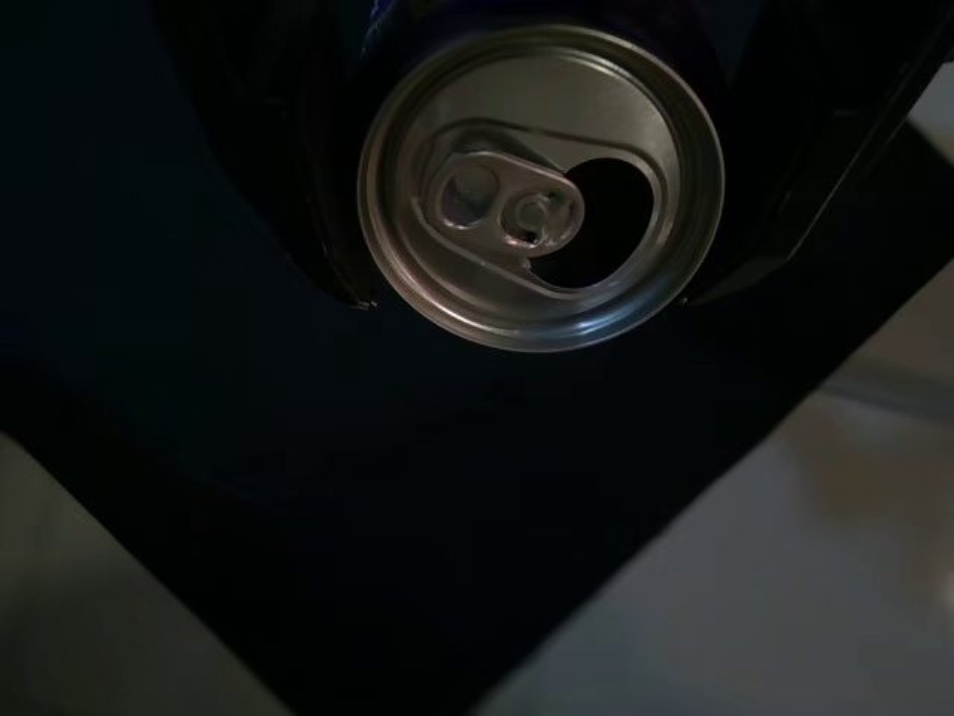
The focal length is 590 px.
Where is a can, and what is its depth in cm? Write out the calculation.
Pixel: (541, 172)
Endpoints: (358, 176), (723, 176)
Apparent span = 723 - 358 = 365 px
True span ~ 4.9 cm
Depth = focal length * true span / apparent span = 590 * 4.9 / 365 = 7.9 cm
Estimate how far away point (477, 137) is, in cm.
7.7
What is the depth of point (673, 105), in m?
0.074
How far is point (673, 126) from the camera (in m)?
0.077
